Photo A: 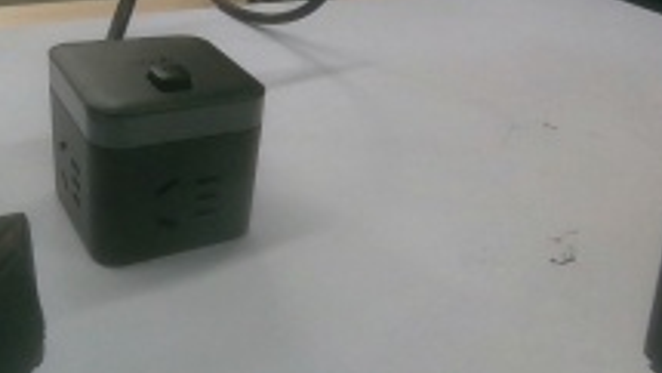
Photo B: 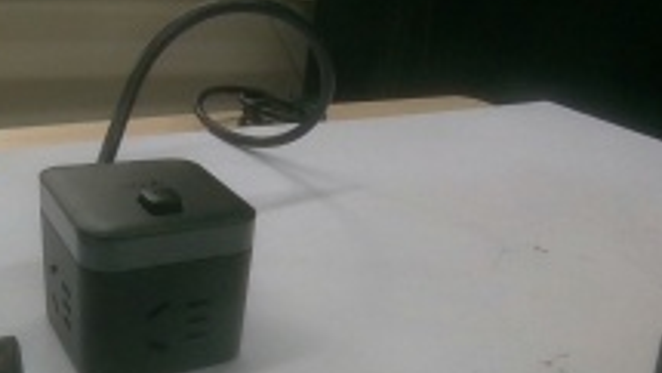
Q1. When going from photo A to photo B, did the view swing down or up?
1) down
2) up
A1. 2) up

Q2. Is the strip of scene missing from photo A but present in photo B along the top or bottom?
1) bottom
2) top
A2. 2) top

